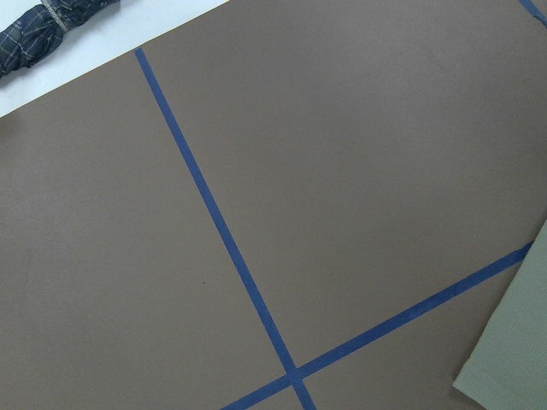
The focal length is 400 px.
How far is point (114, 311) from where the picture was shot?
15.23 inches

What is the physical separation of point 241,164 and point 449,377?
0.904 feet

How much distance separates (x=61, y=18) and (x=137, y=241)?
382 millimetres

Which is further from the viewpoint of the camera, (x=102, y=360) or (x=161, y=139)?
(x=161, y=139)

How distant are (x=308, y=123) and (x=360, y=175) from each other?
0.255 ft

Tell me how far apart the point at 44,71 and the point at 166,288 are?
0.397 metres

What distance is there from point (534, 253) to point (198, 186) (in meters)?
0.323

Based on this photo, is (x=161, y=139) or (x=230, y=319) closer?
(x=230, y=319)

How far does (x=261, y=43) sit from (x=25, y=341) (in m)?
0.396

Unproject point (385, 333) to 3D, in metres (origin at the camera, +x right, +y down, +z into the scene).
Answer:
(0.100, 0.113, 0.355)

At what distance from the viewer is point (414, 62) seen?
42.2 cm

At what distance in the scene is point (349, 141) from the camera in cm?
40.7

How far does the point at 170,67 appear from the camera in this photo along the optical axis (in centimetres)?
45.4

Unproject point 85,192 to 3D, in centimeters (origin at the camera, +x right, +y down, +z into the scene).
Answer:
(-20.1, -1.6, 42.4)

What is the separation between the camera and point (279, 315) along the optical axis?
1.212 feet

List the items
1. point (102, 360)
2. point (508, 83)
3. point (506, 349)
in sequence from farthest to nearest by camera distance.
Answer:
1. point (508, 83)
2. point (102, 360)
3. point (506, 349)

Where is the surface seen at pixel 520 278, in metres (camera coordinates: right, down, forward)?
(0.220, 0.063, 0.353)

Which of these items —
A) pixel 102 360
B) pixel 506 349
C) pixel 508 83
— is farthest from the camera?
pixel 508 83

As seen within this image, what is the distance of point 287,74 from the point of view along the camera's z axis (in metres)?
0.435

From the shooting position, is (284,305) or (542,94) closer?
(284,305)

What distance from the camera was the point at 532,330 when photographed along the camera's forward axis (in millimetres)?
341

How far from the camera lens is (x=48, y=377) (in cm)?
37.7

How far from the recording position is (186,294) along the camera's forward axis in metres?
0.384
